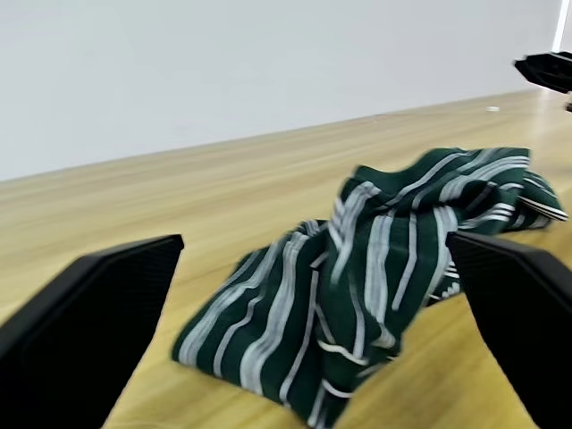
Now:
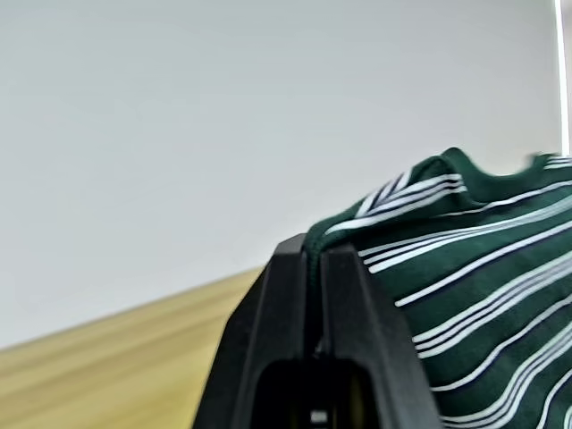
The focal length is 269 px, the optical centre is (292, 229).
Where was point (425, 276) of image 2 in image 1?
moved
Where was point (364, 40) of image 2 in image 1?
out of view
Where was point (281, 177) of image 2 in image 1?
out of view
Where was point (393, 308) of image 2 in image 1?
on the gripper
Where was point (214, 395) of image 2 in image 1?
on the gripper
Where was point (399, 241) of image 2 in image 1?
moved
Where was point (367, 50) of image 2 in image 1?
out of view
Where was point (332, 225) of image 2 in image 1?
moved
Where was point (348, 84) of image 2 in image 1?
out of view
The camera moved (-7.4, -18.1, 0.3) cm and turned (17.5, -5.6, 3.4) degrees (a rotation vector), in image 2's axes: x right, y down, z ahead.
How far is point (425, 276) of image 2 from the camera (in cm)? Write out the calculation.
In image 1: it moved, so can't triangulate
Estimated depth ≈ 9.5 cm
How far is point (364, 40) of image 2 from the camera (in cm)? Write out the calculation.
In image 1: out of view, so can't triangulate
Estimated depth ≈ 60.2 cm
